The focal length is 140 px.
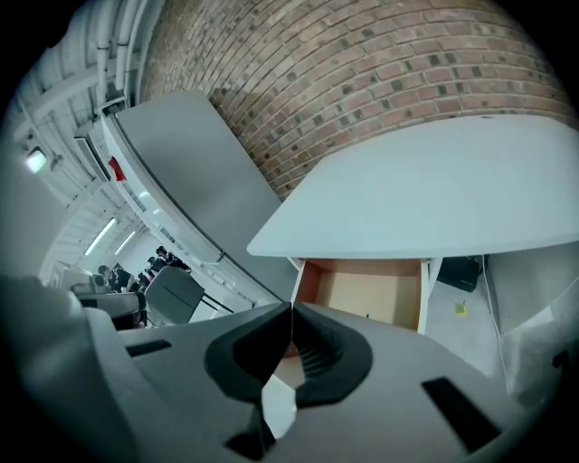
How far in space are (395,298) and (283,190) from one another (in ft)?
2.804

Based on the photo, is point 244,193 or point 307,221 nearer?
point 307,221

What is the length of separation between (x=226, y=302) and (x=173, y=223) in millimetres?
1374

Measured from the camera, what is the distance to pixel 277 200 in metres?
0.880

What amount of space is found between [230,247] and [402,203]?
0.641 meters

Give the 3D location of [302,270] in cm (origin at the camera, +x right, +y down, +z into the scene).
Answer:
(3.0, 9.9, 36.7)

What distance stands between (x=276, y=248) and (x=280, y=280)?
0.636m

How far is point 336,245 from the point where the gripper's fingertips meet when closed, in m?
0.099

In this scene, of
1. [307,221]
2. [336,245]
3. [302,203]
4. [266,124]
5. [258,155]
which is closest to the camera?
[336,245]

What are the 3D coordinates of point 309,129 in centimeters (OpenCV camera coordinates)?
(8.8, -51.1, 56.2)

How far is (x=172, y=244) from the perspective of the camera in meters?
0.791

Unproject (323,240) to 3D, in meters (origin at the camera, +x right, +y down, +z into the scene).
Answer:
(0.045, 0.007, 0.191)

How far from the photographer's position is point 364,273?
338 mm

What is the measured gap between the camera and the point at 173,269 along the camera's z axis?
84.7cm

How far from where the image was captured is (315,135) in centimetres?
57.2

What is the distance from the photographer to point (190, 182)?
0.488 m

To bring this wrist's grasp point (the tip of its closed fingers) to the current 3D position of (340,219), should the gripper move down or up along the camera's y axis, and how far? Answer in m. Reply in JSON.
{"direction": "up", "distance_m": 0.078}

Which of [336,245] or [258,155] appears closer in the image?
[336,245]

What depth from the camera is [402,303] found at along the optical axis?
0.248 meters

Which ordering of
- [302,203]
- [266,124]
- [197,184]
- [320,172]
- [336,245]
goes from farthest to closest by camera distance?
1. [266,124]
2. [197,184]
3. [320,172]
4. [302,203]
5. [336,245]

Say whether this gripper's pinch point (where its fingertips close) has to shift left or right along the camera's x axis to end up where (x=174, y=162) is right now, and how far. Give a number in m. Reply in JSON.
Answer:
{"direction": "left", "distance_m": 0.490}

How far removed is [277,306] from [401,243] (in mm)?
135

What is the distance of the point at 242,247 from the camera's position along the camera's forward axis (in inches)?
25.85

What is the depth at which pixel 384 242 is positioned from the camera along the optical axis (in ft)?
0.433

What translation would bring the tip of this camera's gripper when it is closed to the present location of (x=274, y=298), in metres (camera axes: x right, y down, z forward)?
(-0.095, 0.329, 0.661)

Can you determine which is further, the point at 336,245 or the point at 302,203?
the point at 302,203

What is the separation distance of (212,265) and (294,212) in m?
0.571
